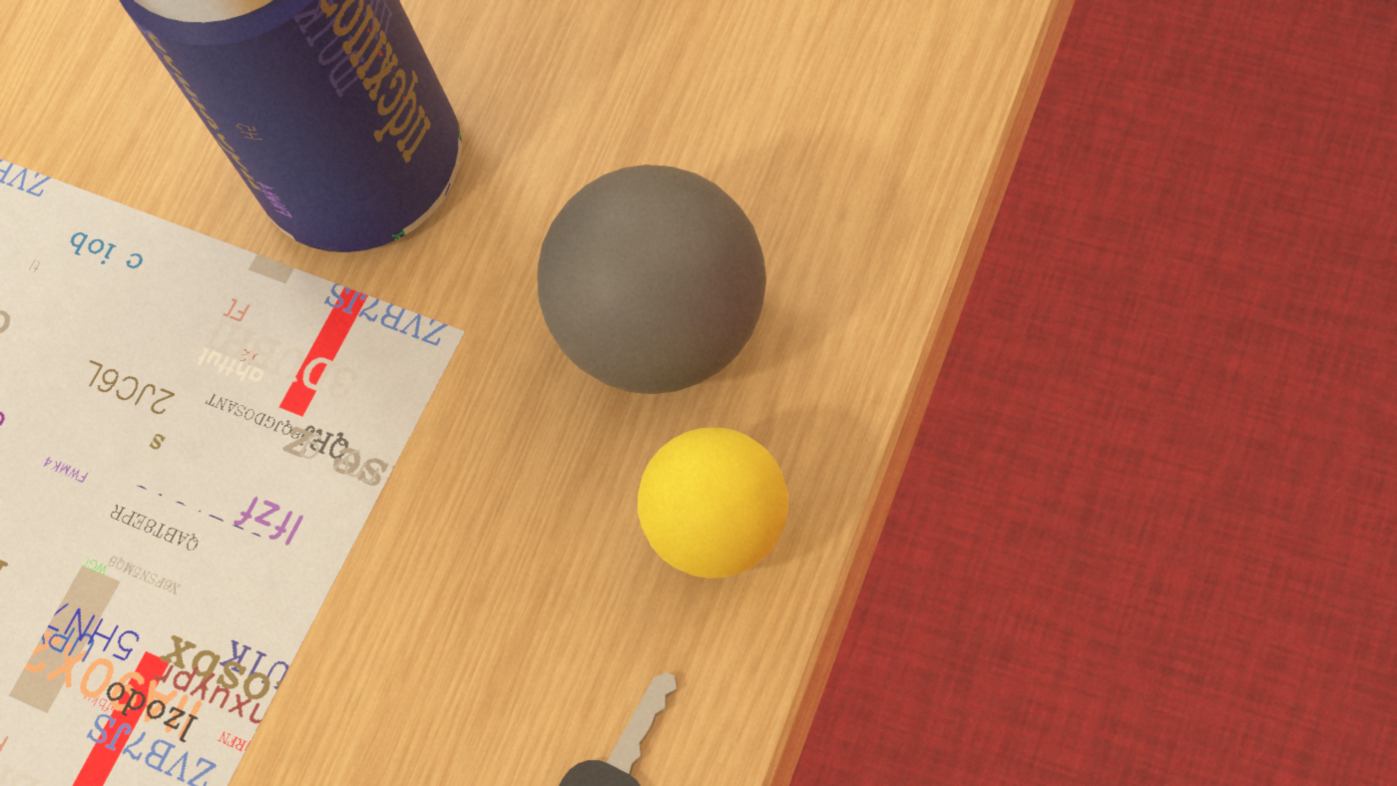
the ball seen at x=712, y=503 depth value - 62 cm.
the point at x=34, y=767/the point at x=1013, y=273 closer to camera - The point at x=34, y=767.
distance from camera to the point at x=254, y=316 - 72 cm.
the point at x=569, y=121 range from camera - 73 cm.
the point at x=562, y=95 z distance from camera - 73 cm.
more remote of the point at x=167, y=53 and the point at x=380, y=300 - The point at x=380, y=300.
